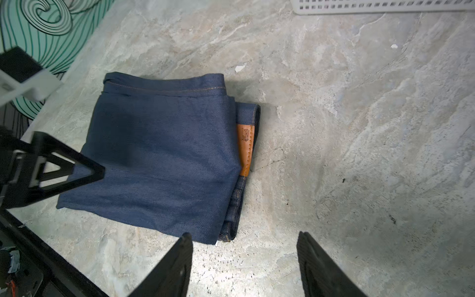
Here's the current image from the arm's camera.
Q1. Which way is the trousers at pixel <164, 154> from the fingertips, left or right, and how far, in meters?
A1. About 0.125 m to the left, I think.

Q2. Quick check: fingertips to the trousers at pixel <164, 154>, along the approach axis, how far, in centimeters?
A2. 17.6 cm or so.

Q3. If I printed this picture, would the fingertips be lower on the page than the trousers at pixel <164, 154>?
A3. Yes.

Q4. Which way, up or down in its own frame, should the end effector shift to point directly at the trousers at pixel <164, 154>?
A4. Go down.

